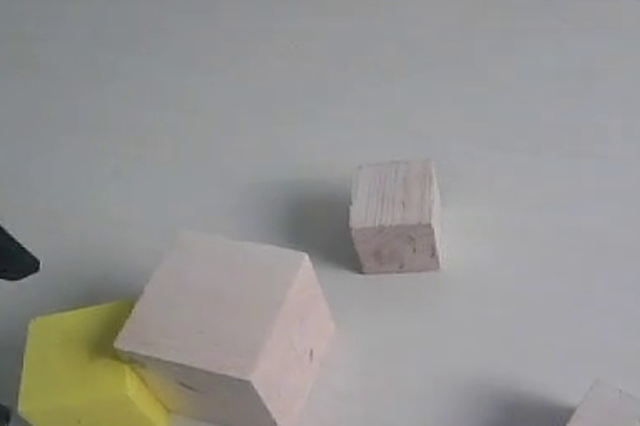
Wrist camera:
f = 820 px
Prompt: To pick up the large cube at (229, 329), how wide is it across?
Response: Around 0.11 meters across.

